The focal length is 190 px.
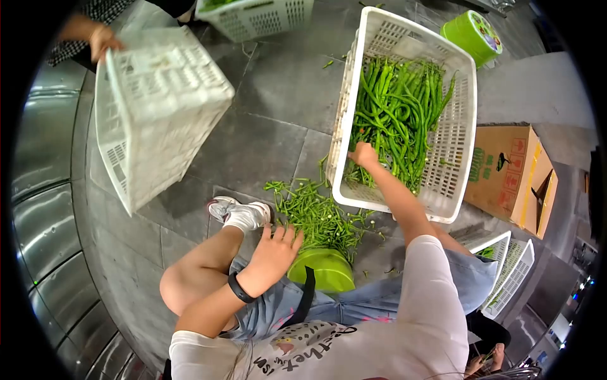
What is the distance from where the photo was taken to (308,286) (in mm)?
475

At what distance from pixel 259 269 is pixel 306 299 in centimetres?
20.3

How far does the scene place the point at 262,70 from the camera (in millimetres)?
604

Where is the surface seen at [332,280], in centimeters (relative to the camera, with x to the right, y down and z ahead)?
(8.0, 28.0, 59.5)

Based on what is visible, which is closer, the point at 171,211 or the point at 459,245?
the point at 459,245

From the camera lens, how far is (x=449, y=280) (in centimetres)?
20.9

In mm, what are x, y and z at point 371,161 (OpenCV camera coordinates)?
(165, -87, 478)

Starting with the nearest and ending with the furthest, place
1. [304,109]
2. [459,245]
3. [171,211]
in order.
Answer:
1. [459,245]
2. [304,109]
3. [171,211]

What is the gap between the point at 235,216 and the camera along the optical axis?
60.8cm

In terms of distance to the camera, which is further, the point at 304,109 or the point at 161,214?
the point at 161,214

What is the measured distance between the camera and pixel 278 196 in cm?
72.1

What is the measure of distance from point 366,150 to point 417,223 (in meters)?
0.265

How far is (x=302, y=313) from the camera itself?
0.403 m

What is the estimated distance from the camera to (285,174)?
0.702 metres

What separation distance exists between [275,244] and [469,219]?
0.989 m

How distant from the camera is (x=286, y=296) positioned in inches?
16.85

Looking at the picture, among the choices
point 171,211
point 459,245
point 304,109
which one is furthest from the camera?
point 171,211

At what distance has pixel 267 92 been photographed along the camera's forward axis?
2.061 feet

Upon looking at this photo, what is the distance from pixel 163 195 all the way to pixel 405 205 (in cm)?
93.6

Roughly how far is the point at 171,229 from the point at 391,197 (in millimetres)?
958

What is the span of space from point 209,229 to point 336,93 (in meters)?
0.753

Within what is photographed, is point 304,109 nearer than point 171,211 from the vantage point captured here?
Yes

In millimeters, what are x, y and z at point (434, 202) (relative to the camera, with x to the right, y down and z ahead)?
(413, 23, 539)
